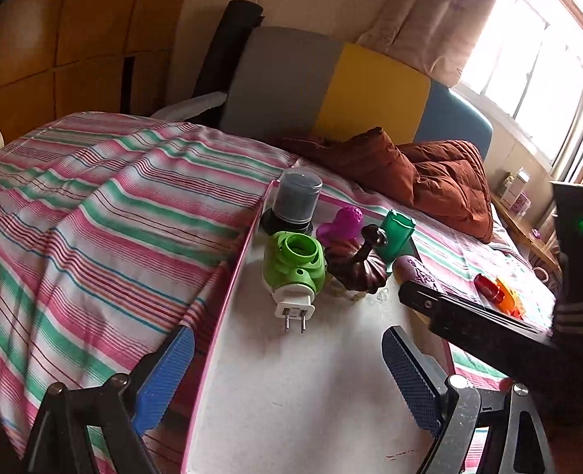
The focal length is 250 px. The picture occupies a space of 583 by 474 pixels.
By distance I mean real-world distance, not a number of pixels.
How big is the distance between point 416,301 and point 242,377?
13.2 cm

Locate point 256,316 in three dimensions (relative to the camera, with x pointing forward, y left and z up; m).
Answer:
(0.189, 0.027, -0.062)

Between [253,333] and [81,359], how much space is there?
135 mm

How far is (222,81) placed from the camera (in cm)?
90.3

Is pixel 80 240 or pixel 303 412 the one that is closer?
pixel 303 412

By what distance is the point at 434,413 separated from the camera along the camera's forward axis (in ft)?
0.185

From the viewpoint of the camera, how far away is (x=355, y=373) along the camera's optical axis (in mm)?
171

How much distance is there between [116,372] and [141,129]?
1.584ft

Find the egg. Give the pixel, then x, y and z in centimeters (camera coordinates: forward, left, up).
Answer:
(413,271), at (18.6, -9.9, -2.6)

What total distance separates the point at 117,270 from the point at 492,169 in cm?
167.6

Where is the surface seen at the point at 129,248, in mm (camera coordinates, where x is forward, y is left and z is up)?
(207, 157, -9)

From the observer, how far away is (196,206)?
0.280 metres

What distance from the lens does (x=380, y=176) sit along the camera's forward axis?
42.4 cm

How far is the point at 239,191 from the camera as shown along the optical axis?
32.4 centimetres

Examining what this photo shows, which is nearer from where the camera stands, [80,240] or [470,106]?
[80,240]

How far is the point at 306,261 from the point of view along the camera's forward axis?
197 millimetres

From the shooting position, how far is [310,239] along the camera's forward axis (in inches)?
8.32

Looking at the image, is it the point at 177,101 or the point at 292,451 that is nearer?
the point at 292,451
